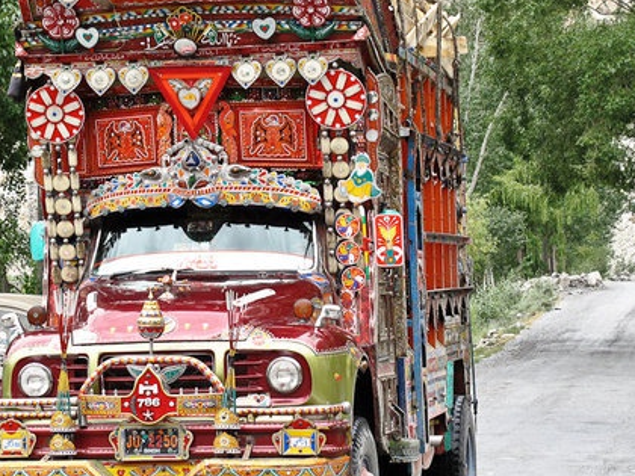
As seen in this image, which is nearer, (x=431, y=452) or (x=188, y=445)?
(x=188, y=445)

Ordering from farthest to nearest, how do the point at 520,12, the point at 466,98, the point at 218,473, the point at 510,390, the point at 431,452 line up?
the point at 466,98 → the point at 520,12 → the point at 510,390 → the point at 431,452 → the point at 218,473

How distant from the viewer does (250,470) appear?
7.54 m

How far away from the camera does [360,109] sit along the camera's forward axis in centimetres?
910

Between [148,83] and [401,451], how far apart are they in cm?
290

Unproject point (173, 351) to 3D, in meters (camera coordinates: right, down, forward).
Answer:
(-0.77, 0.61, 7.82)

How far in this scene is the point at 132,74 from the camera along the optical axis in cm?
940

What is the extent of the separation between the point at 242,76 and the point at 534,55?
26085mm

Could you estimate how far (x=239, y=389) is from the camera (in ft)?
25.7

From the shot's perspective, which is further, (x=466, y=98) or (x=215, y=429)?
(x=466, y=98)

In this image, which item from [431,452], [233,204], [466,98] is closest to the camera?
[233,204]

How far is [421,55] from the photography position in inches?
457

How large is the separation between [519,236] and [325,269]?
2600 inches

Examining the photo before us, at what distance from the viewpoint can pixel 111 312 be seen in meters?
8.36

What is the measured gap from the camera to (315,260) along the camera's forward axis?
914 cm

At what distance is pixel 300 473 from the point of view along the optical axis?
754cm

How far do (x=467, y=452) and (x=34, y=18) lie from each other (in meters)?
5.09

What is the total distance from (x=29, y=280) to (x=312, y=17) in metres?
23.7

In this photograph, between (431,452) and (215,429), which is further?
(431,452)

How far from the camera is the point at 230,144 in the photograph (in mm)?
9405

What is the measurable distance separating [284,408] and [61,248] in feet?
8.11

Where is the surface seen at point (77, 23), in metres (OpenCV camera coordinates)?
(-1.57, -1.40, 9.48)

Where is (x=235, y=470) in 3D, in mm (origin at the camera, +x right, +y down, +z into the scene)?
(-425, 1199, 7538)
